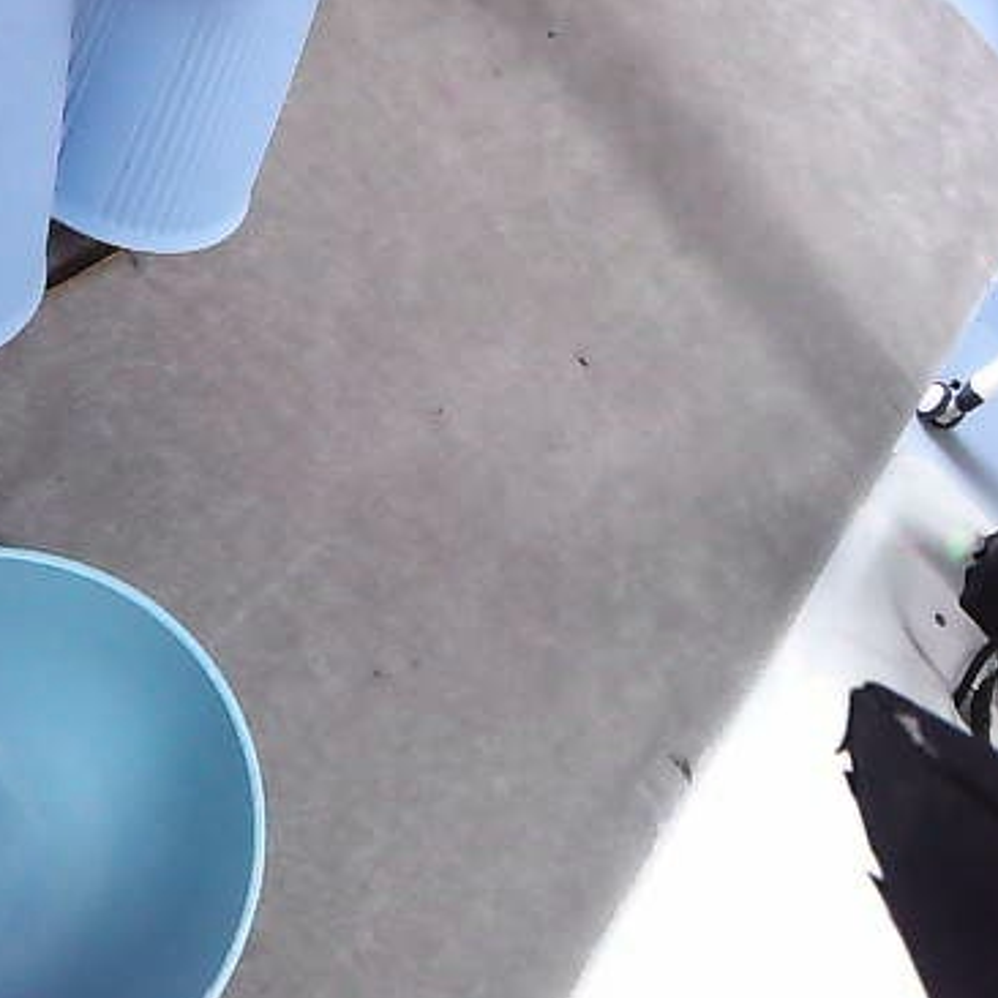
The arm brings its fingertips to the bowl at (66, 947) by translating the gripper 0.08 m to the left, 0.14 m down and 0.12 m forward.
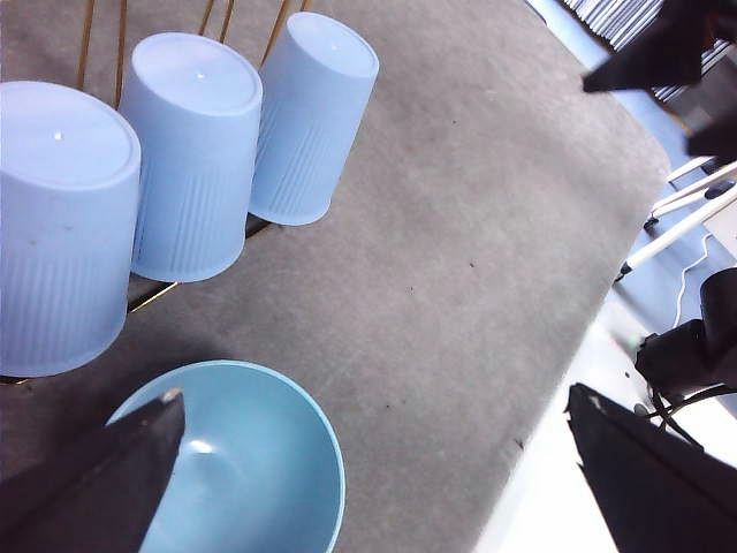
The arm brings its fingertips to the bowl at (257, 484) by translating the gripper 0.07 m to the left, 0.14 m down and 0.13 m forward.
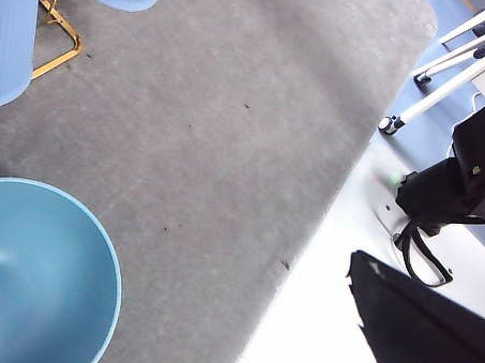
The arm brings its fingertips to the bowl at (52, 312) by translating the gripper 0.07 m to the left, 0.13 m down and 0.14 m forward.
